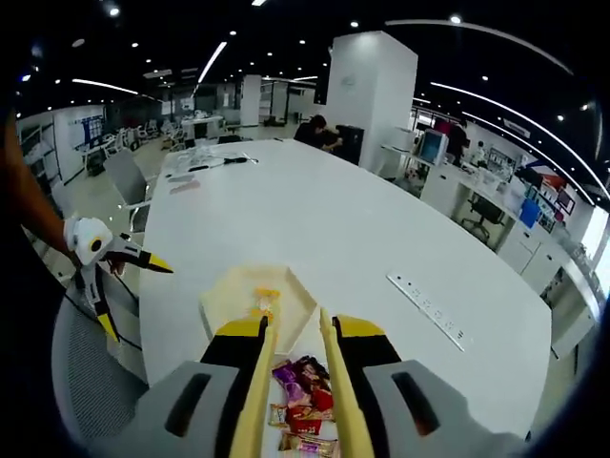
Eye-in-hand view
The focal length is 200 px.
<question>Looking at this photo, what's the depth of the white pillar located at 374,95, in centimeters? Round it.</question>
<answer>220cm</answer>
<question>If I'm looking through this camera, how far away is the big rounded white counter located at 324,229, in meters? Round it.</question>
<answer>0.62m</answer>
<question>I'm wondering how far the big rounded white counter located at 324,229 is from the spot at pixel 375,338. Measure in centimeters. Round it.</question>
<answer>55cm</answer>
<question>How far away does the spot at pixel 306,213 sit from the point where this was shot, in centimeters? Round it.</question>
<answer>69cm</answer>
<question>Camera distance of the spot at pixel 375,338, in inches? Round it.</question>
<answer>3in</answer>
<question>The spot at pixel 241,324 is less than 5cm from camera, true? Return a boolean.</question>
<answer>False</answer>
